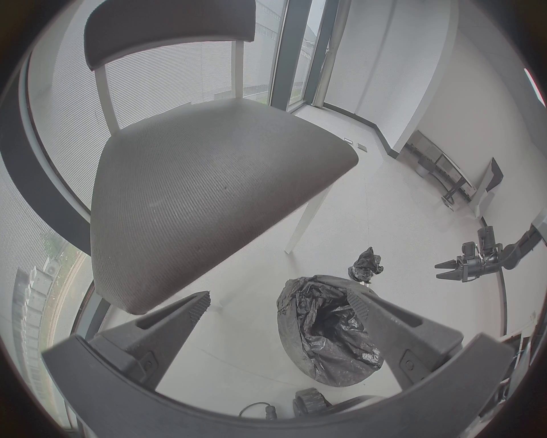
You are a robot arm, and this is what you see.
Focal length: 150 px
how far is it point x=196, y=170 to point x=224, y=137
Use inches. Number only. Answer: 2.8
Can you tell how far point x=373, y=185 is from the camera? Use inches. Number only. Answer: 37.7
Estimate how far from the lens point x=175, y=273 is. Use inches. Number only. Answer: 3.4
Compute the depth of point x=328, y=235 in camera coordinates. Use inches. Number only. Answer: 25.3
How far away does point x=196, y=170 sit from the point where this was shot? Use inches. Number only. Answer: 5.2
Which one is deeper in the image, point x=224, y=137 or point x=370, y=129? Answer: point x=370, y=129
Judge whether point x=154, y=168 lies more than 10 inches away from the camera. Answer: no
